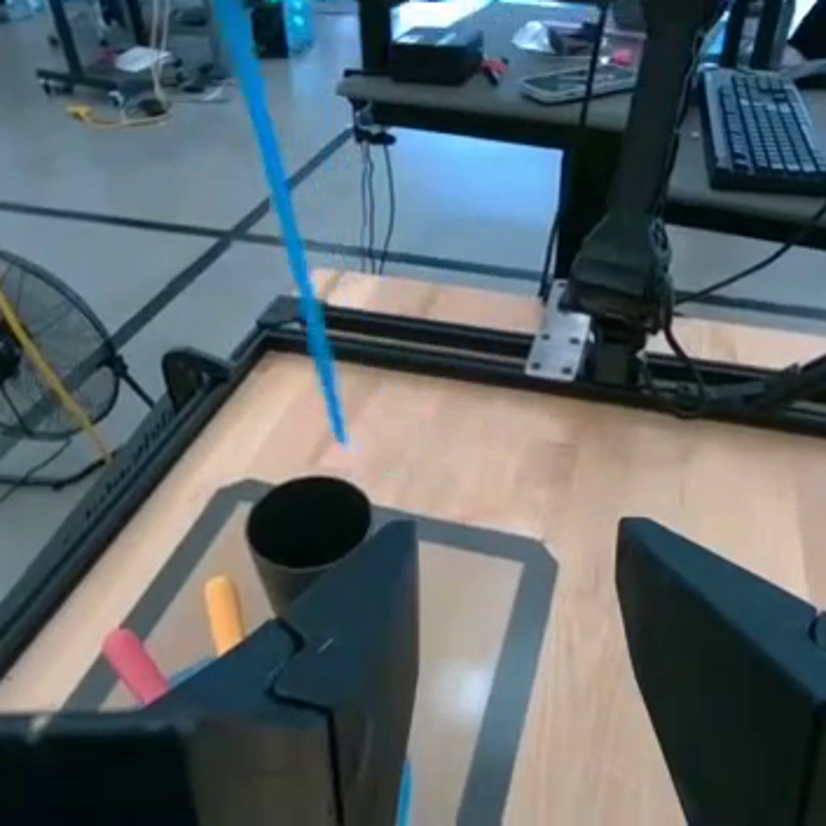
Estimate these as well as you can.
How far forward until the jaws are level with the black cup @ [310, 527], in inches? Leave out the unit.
13.4
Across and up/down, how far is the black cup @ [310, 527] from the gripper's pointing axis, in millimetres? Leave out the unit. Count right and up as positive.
(-98, -183)
